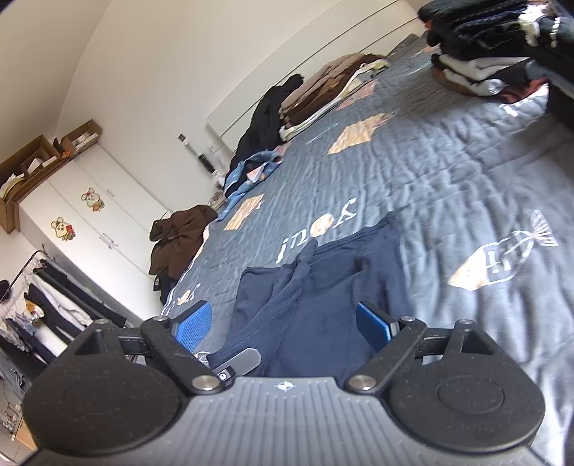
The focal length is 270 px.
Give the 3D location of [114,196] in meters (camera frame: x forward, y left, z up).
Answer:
(2.255, 1.699, 0.445)

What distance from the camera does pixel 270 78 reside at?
161.9cm

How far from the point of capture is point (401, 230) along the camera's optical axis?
36.6cm

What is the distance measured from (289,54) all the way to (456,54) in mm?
1412

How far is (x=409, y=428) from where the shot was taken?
4.2 centimetres

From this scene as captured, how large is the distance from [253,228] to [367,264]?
0.547 meters

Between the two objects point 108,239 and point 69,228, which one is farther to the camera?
point 108,239

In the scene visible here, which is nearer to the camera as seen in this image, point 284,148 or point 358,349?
point 358,349

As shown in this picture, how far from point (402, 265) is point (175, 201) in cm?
270.7

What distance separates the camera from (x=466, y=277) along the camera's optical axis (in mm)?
237

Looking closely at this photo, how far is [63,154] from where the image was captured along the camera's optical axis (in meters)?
1.825

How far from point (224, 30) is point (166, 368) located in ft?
7.036

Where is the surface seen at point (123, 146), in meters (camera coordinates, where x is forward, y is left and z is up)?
(2.277, 1.663, 0.980)

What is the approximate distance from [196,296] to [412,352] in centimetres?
79.5

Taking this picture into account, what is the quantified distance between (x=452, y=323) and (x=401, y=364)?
0.205 metres

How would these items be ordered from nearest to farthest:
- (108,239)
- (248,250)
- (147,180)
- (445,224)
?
(445,224) < (248,250) < (108,239) < (147,180)

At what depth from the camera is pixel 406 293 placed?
282mm

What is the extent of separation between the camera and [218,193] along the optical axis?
2.219m

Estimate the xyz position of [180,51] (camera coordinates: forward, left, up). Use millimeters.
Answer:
(1600, 824, 1504)

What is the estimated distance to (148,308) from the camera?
83.30 inches

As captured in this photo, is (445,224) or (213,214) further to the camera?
(213,214)

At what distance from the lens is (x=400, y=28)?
1184mm

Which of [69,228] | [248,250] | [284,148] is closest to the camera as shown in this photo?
[248,250]
